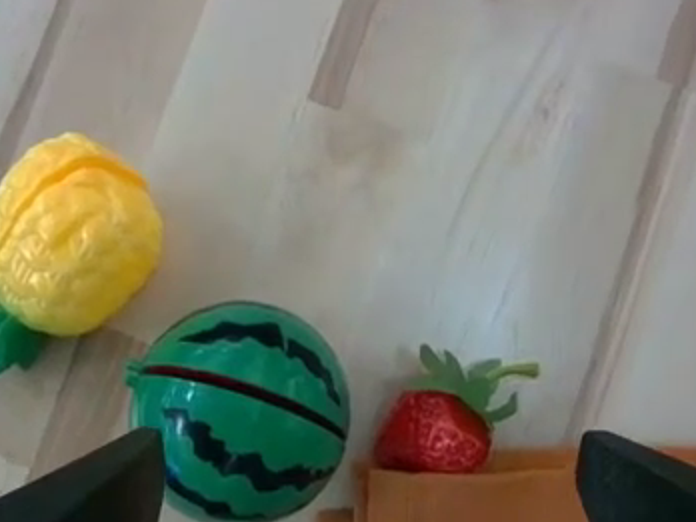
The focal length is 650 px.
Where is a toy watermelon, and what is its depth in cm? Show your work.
Position in the image: (245, 413)
Opposite edges: (196, 310), (290, 513)
Span in pixels = √((290 − 196)² + (513 − 310)²) = 224 px
Real span ≈ 6.0 cm
Depth = focal length × real span / span in pixels = 650 × 6.0 / 224 = 17.4 cm
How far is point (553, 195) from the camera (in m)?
0.219
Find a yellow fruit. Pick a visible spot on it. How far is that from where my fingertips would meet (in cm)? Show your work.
Where the fingertips would meet: at (375, 456), depth ≈ 11.0 cm
Yellow fruit: at (67, 233), depth ≈ 17.5 cm
Ahead = object depth − fingertip depth = 17.5 − 11.0 = 6.5 cm
Right of the fingertips ≈ -7.8 cm
Down from the fingertips ≈ -4.9 cm
Straight-line distance = √(ahead² + right² + down²) = √(6.5² + (-7.8)² + (-4.9)²) = 11.3 cm
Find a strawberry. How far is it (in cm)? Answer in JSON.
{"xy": [441, 429], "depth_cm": 18.7}
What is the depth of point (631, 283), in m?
0.217
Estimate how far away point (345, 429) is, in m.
0.178
